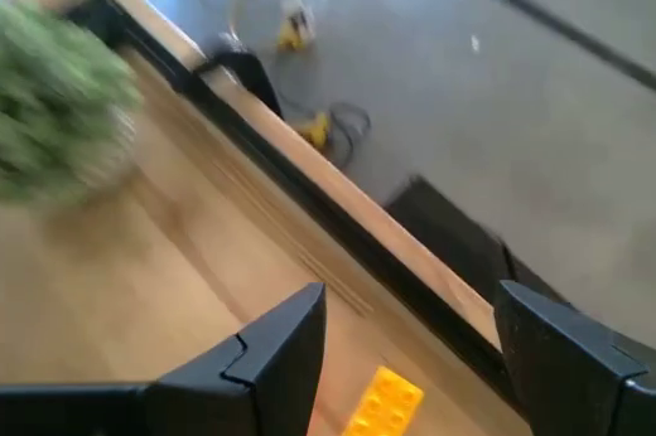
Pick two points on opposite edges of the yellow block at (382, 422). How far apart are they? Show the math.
Actual size: about 3.3 cm
Endpoints: (357, 408), (402, 433)
Apparent size = sqrt((402 - 357)^2 + (433 - 408)^2) = 51 px
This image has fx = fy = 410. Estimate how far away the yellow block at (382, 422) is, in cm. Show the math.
Depth = focal length * actual size / apparent size = 410 * 3.3 / 51 = 26.5 cm
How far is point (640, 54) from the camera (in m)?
1.517
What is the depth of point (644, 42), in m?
1.540
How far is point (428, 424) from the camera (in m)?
0.280
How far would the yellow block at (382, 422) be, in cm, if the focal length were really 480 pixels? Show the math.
Depth = focal length * actual size / apparent size = 480 * 3.3 / 51 = 31.1 cm
